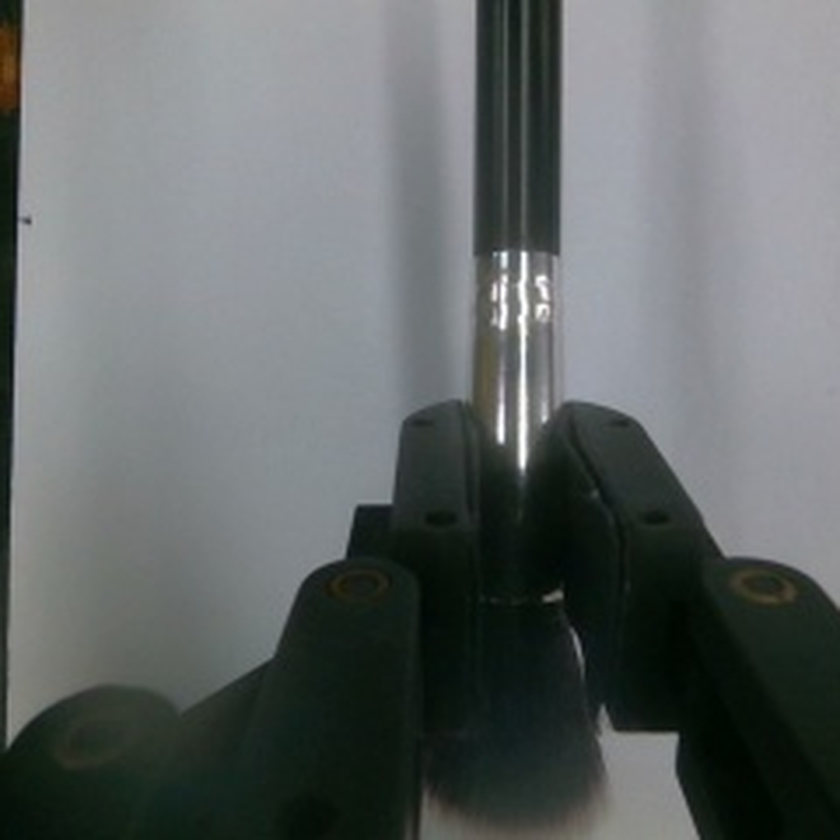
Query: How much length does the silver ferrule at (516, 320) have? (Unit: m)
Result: Roughly 0.024 m at its longest.
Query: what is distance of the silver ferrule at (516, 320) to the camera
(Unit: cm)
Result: Depth: 8.6 cm.
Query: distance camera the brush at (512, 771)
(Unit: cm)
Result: Depth: 8.2 cm.
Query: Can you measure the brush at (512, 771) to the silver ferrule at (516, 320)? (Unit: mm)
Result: My estimate is 49 mm.
